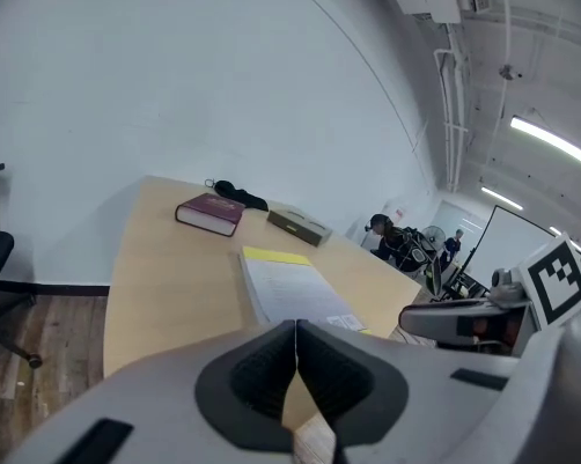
- What's the z-distance of the point at (x=390, y=273) from the camera?
1. 130.3 cm
2. 68.4 cm
- 2. 68.4 cm
- What's the z-distance of the book near (x=288, y=284) from the camera?
1. 122.9 cm
2. 62.6 cm
3. 31.9 cm
4. 241.3 cm
- 3. 31.9 cm
- What's the z-distance of the point at (x=260, y=86) from the camera?
1. 44.0 cm
2. 78.3 cm
- 2. 78.3 cm
- What's the z-distance of the point at (x=138, y=280) from the camera?
1. 36.1 cm
2. 66.1 cm
3. 19.7 cm
- 3. 19.7 cm
- What's the z-distance of the point at (x=192, y=117) from the camera?
1. 31.9 cm
2. 68.1 cm
- 2. 68.1 cm
